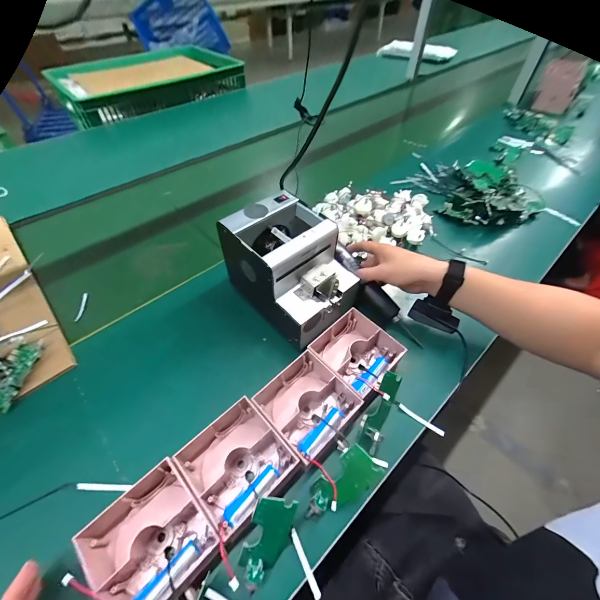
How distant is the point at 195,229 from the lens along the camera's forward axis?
653mm

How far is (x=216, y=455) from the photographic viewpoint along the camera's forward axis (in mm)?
358

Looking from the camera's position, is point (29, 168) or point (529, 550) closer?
point (529, 550)

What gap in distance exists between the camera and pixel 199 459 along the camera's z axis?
0.359 meters

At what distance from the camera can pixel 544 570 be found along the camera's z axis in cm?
23.5

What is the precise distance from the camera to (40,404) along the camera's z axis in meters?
0.393

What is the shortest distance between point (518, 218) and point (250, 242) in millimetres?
611

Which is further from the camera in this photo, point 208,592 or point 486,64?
point 486,64

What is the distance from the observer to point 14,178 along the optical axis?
2.358 feet

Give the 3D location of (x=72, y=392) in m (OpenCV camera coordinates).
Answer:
(-0.318, 0.130, 0.407)

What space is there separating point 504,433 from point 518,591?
0.991 m

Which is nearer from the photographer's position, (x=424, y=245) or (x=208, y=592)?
(x=208, y=592)

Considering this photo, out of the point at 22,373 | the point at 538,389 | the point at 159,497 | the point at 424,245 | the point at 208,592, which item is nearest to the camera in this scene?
the point at 208,592

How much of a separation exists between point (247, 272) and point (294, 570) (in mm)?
349

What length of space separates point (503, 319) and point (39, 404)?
0.642 metres

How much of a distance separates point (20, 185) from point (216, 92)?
82.2cm

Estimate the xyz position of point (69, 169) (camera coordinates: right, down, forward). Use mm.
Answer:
(-565, -320, 713)

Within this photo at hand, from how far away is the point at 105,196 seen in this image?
67.0 cm

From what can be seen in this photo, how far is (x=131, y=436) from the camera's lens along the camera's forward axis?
0.379 meters

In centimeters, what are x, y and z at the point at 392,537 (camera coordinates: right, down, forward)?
(13.4, 34.4, 42.1)

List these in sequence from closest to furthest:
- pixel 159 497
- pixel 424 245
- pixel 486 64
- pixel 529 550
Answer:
1. pixel 529 550
2. pixel 159 497
3. pixel 424 245
4. pixel 486 64

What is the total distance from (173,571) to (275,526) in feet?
0.341

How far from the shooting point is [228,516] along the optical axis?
0.305 meters
